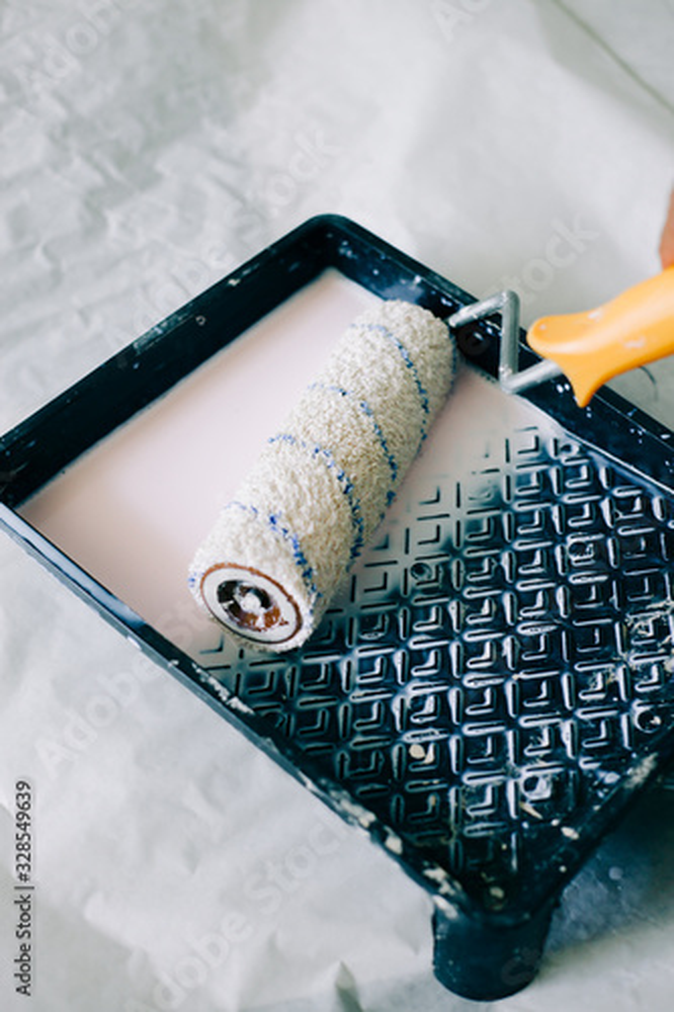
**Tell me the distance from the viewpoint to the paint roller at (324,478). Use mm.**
855

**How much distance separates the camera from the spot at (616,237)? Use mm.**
1098

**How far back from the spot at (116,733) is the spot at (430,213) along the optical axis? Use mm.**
225

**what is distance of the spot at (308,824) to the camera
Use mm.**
857

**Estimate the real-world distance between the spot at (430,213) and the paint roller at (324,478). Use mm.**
319

